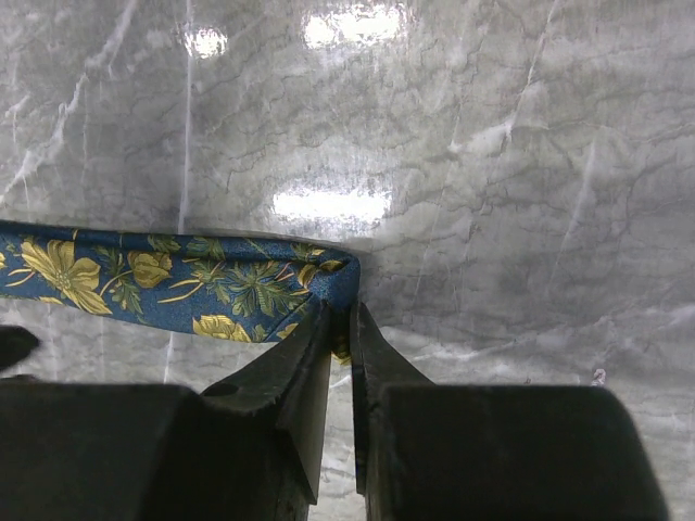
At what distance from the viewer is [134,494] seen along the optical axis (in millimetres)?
35

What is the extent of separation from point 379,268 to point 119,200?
108 millimetres

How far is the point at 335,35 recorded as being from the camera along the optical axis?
11.5 centimetres

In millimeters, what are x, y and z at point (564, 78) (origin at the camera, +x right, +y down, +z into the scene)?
(50, -43, 102)

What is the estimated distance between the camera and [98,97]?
15.0cm

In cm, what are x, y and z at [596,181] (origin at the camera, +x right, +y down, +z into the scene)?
(6.3, -2.0, 11.0)

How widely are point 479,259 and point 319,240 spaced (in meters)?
0.053

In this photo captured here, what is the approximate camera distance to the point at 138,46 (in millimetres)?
136

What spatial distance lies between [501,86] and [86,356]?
23.8 centimetres

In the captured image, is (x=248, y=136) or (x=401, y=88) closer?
(x=401, y=88)

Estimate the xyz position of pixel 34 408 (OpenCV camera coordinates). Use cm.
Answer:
(-2.5, 1.2, 3.3)

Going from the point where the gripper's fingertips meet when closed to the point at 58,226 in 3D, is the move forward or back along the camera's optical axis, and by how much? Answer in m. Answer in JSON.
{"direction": "forward", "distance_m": 0.038}

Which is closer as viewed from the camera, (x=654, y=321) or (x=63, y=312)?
(x=654, y=321)

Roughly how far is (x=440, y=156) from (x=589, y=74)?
0.040m

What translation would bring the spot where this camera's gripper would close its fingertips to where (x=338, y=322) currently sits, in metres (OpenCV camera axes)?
(-0.001, 0.003, -0.004)

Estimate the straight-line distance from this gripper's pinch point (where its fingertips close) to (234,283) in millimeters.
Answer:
40

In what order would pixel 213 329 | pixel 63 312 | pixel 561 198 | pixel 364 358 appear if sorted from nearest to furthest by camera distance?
1. pixel 364 358
2. pixel 561 198
3. pixel 213 329
4. pixel 63 312

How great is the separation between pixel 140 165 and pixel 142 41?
43mm

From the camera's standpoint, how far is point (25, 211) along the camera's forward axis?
19.1 centimetres

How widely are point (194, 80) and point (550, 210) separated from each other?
11.5cm

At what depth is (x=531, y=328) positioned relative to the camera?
0.439ft

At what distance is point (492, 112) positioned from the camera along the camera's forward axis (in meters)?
0.111

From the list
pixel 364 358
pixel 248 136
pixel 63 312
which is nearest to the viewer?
pixel 364 358

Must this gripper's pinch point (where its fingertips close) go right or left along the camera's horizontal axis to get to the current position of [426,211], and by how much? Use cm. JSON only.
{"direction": "right", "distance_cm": 2.7}

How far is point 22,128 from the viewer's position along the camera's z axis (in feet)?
0.556

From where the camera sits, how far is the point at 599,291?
0.399 ft

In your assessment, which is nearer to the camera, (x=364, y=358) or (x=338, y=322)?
(x=364, y=358)
